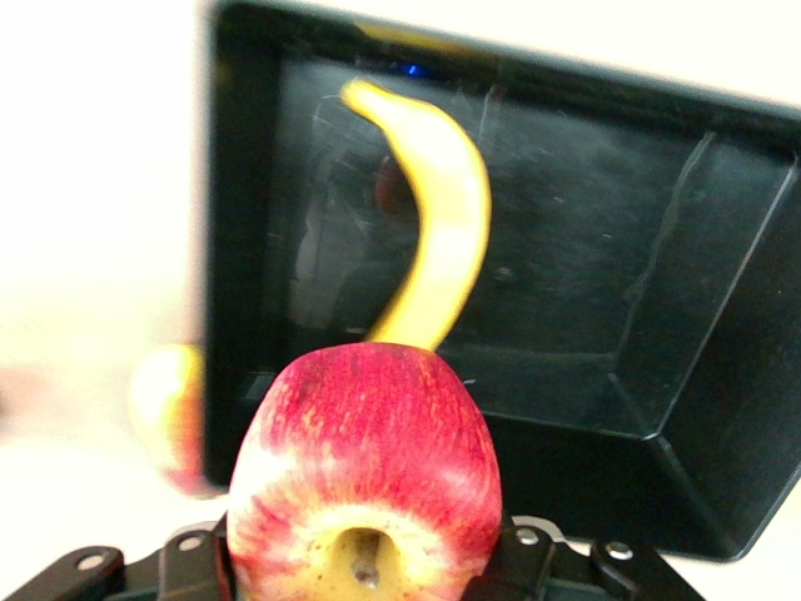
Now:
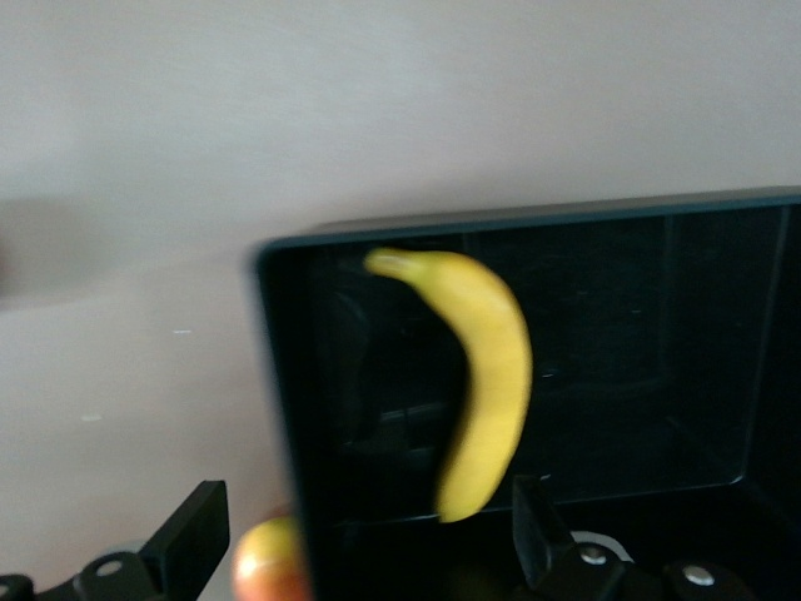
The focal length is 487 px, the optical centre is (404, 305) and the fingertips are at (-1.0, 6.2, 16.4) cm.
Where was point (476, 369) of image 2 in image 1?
[427, 239]
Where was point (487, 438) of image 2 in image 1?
[422, 310]
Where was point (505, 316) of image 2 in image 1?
[470, 187]
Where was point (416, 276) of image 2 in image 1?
[392, 120]
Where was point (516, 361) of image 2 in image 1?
[470, 238]
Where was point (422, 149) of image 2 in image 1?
out of view
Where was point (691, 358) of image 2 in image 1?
[646, 302]
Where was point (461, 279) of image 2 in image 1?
[435, 136]
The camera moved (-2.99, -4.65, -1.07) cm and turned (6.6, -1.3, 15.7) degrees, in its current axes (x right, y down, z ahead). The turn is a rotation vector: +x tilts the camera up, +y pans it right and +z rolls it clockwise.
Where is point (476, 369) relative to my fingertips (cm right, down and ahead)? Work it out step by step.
Same point in image 1: (427, 239)
Lens distortion: small
Without the rotation = (427, 239) rotated by (-6.6, 1.3, -15.7) degrees = (427, 290)
Disparity in y = 290 - 369 = -79 px
Pixels from centre = 290 - 305 = -15 px
Depth = (focal length * move down - pixels from centre * move ahead) / disparity = (487 * (-4.65) - (-15) * (-1.07)) / (-79) = (-2264.55 - 16.05) / (-79) = -2280.6 / (-79) = 28.9 cm
Right of the camera = (x - centre x) * depth / focal length = (476 - 404) * 28.9 / 487 = 4.3 cm
Down from the camera = (y - centre y) * depth / focal length = (369 - 305) * 28.9 / 487 = 3.8 cm
Offset = (right, down, depth) - fingertips = (4.3, 3.8, 28.9) - (-1.0, 6.2, 16.4) = (5.3, -2.4, 12.5) cm
Would the fingertips close on that exact spot? no
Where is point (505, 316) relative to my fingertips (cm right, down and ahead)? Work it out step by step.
Same point in image 1: (470, 187)
Lens distortion: small
Without the rotation = (470, 187) rotated by (-6.6, 1.3, -15.7) degrees = (453, 230)
Disparity in y = 230 - 316 = -86 px
Pixels from centre = 230 - 305 = -75 px
Depth = (focal length * move down - pixels from centre * move ahead) / disparity = (487 * (-4.65) - (-75) * (-1.07)) / (-86) = (-2264.55 - 80.25) / (-86) = -2344.8 / (-86) = 27.3 cm
Right of the camera = (x - centre x) * depth / focal length = (505 - 404) * 27.3 / 487 = 5.7 cm
Down from the camera = (y - centre y) * depth / focal length = (316 - 305) * 27.3 / 487 = 0.6 cm
Offset = (right, down, depth) - fingertips = (5.7, 0.6, 27.3) - (-1.0, 6.2, 16.4) = (6.7, -5.6, 10.9) cm
Would the fingertips close on that exact spot? no
